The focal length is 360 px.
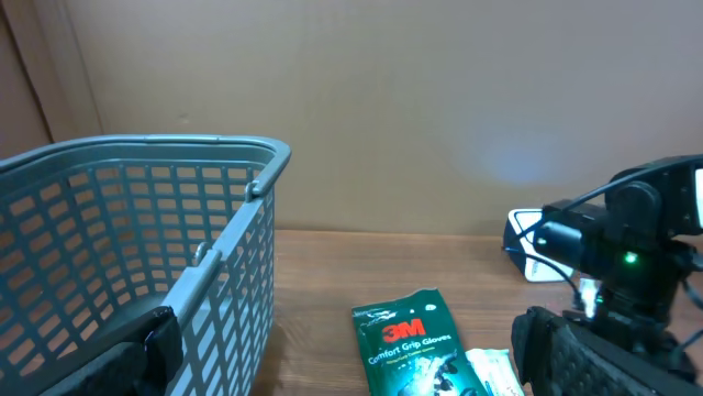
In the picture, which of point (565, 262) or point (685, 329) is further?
point (685, 329)

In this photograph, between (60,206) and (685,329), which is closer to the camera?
(60,206)

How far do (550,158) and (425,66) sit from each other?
12.06 inches

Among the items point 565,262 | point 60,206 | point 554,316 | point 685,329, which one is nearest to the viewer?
point 554,316

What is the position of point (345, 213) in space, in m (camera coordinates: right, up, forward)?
(-0.016, -0.032, 0.775)

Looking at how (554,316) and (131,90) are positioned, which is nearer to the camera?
(554,316)

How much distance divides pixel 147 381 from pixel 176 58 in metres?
0.712

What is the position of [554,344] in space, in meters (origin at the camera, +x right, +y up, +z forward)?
(0.047, -0.034, 0.082)

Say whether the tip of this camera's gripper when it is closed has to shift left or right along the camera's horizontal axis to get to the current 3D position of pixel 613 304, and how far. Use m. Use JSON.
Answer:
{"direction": "right", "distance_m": 0.251}

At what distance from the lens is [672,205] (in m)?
0.283

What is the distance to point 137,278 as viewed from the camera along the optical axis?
0.547 meters

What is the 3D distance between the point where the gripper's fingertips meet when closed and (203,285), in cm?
13.4

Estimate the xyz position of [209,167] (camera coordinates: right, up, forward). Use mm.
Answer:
(-187, 41, 464)

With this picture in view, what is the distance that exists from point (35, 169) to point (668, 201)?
24.90 inches

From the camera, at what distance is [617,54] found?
0.604 m

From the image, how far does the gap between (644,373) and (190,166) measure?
1.604ft

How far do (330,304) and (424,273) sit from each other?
18.6 cm

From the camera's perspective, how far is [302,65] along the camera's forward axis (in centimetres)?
65.0

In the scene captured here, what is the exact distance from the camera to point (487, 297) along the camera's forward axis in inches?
23.43

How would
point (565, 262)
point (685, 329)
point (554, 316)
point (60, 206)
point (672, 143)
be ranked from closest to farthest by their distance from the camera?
point (554, 316)
point (565, 262)
point (60, 206)
point (685, 329)
point (672, 143)

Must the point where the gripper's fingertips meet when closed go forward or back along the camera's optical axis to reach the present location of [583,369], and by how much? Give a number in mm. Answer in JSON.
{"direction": "back", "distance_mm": 24}

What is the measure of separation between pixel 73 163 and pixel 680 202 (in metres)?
0.636

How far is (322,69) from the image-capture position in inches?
25.62

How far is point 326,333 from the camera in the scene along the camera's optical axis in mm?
527

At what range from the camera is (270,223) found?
397mm

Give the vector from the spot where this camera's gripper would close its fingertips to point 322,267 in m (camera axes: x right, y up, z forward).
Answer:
(-0.056, -0.096, 0.577)

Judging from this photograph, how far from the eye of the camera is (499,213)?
749 millimetres
